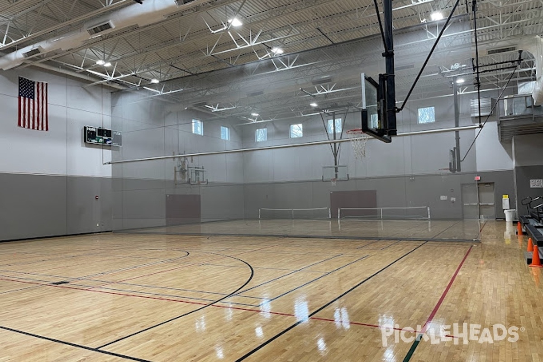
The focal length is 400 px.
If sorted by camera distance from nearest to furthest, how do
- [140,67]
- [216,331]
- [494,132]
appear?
[216,331] < [140,67] < [494,132]

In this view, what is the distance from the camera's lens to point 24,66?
16828mm

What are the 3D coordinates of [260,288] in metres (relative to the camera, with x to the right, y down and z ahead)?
(-0.18, 1.78, 6.72)

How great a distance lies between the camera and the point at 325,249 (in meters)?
11.9

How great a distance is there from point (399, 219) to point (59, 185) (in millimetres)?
16025

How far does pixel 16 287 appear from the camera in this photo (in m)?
7.27

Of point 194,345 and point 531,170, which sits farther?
point 531,170

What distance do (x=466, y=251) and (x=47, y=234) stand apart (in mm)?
17124

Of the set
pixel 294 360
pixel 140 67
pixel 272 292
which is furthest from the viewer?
pixel 140 67

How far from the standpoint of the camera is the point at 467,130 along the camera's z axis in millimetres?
14461

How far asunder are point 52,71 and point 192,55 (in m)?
6.88

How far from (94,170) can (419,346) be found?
65.3 ft

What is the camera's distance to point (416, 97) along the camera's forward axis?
46.1 ft

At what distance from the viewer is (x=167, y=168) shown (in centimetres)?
1914

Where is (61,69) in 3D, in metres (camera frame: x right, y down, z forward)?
(-9.65, -5.11, 18.58)

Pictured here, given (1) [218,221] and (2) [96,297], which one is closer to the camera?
(2) [96,297]

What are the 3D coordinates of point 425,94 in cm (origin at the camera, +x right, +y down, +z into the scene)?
(521, -292, 1367)

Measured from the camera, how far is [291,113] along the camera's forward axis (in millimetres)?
17000

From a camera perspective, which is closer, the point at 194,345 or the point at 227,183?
the point at 194,345

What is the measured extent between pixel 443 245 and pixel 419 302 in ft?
23.6

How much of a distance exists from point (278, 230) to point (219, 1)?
30.6ft

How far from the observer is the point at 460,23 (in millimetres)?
13328

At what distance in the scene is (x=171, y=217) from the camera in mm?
19734
